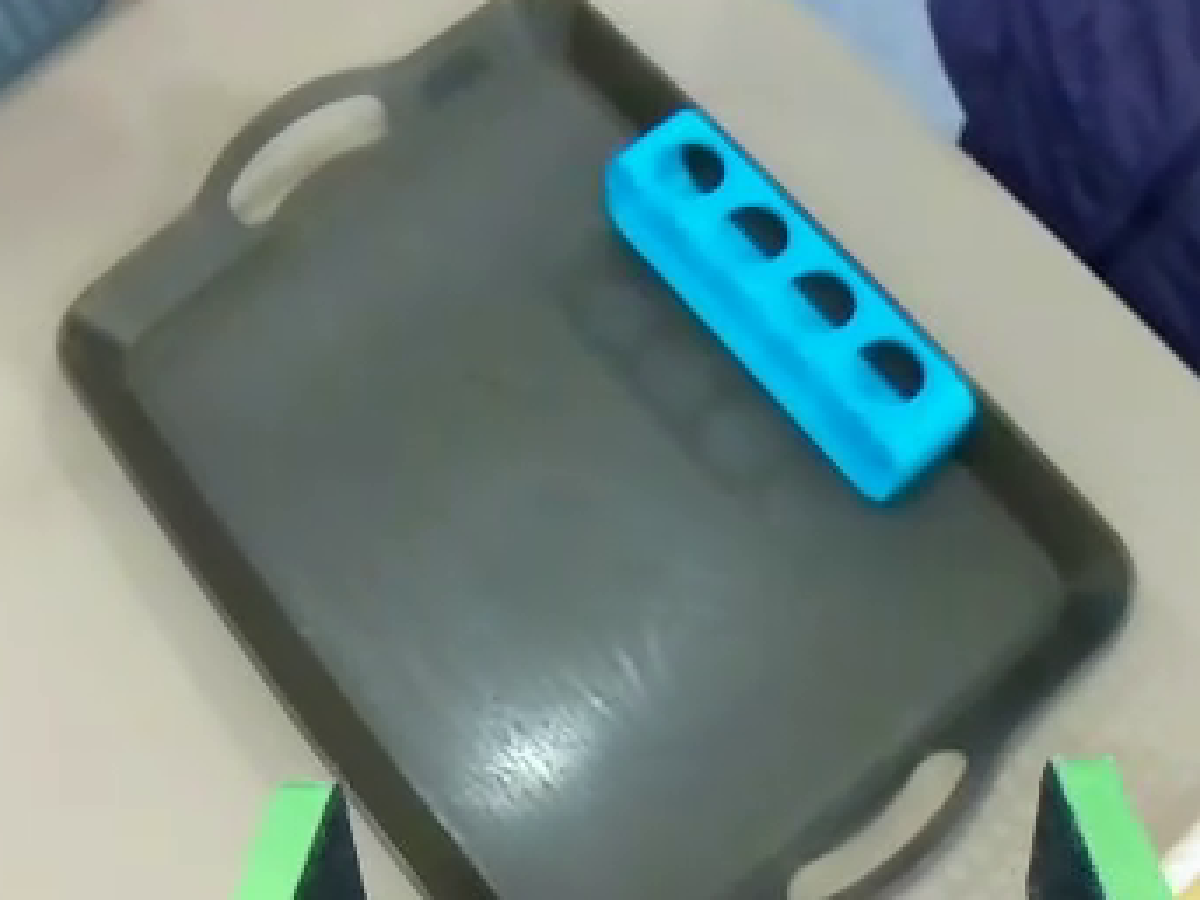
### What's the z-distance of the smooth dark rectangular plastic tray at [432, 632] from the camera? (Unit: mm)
490 mm.

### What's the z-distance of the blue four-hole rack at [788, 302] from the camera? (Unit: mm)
482 mm.

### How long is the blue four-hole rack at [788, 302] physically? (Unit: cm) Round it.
17 cm.

